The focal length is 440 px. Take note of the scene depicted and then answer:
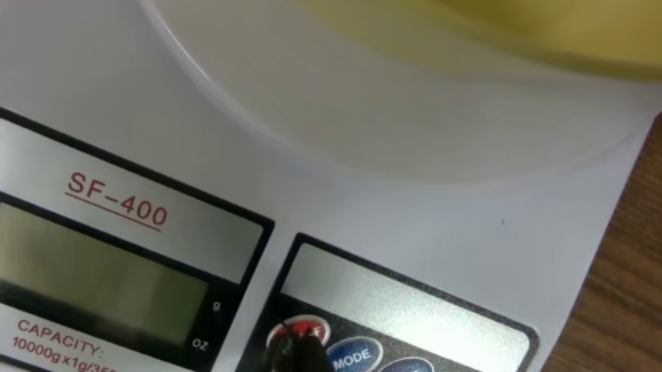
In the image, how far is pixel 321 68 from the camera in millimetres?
86

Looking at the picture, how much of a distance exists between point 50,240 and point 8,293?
16 mm

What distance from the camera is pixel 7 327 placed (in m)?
0.094

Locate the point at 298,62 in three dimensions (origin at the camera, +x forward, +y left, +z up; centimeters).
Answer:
(8.5, 0.6, 2.4)

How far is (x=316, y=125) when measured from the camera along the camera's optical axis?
87mm

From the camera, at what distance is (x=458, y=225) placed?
0.105 m

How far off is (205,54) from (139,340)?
67mm

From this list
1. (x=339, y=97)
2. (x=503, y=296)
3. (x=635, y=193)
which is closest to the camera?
(x=339, y=97)

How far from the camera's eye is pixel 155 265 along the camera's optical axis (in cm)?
9.7

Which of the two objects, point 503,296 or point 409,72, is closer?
point 409,72

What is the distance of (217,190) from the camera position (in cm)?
9.6

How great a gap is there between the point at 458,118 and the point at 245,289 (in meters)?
0.060

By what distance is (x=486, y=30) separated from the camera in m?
0.087

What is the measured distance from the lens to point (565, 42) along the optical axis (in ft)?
0.293

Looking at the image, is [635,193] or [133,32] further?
[635,193]

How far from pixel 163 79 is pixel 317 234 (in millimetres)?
48

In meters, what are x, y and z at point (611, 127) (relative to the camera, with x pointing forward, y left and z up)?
(0.098, -0.061, 0.013)
